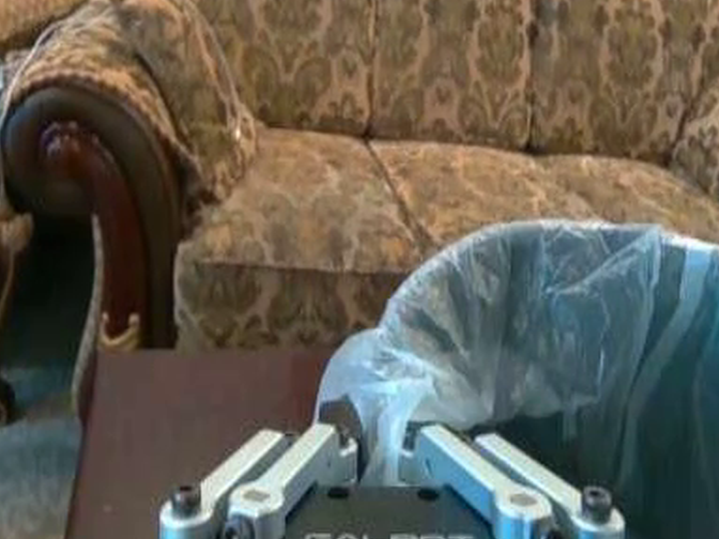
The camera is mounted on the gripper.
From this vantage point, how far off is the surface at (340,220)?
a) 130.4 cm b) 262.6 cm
a)
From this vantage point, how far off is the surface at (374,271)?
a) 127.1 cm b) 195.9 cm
a)
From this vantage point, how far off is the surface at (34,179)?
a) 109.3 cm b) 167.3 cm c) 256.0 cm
a)
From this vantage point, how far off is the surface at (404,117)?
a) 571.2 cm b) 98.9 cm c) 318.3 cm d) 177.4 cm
d)
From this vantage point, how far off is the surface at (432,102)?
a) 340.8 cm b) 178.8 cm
b)
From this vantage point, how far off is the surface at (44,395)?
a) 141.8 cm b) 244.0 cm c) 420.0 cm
a)
